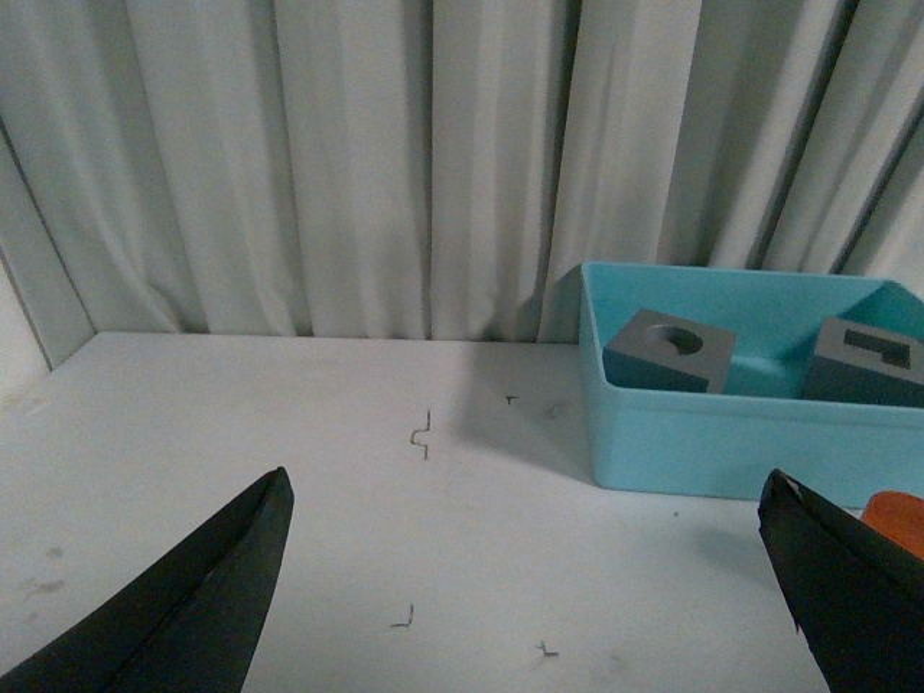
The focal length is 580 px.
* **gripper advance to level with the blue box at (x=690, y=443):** 25.6 cm
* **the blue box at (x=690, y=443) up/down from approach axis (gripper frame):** 19.9 cm down
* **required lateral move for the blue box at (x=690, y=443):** right
